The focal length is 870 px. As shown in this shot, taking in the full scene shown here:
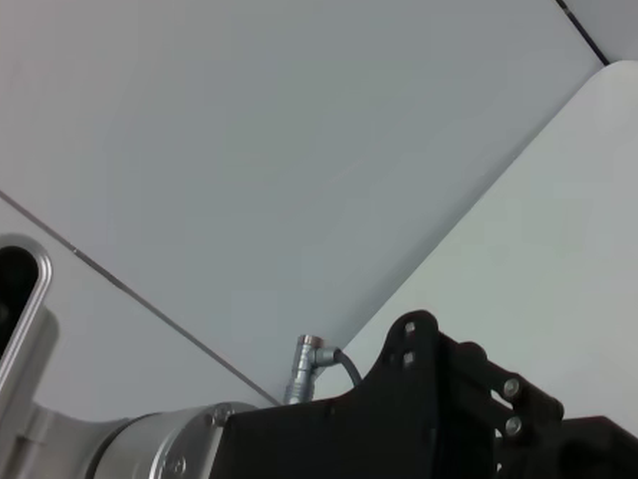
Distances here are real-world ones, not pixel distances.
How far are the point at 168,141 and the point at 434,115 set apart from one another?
23.4 cm

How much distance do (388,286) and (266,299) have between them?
0.115m

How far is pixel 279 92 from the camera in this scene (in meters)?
0.712

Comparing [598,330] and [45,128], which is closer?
[598,330]

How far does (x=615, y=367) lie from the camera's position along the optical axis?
522 mm

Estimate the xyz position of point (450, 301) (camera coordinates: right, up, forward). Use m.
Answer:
(0.106, -0.050, 0.695)

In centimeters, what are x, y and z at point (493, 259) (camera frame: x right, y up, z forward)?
(14.1, -1.6, 69.6)

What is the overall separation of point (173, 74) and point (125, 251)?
5.67 inches

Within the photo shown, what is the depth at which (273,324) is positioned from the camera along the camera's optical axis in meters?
0.761

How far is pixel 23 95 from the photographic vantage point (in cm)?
64.8

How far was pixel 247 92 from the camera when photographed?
2.306 feet

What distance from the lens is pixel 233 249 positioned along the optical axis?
28.83 inches

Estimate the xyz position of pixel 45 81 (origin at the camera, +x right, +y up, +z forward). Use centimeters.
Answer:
(-19.8, 11.5, 65.0)

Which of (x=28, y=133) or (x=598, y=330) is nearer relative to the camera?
(x=598, y=330)

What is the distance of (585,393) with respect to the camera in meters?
0.525

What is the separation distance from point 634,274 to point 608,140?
0.171 m

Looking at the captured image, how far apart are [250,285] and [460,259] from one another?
0.179 m

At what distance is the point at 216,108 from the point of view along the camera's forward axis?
697 millimetres

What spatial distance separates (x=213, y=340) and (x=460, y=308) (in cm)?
21.3

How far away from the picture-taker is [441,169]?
0.781 metres

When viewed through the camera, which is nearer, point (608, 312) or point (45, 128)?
point (608, 312)
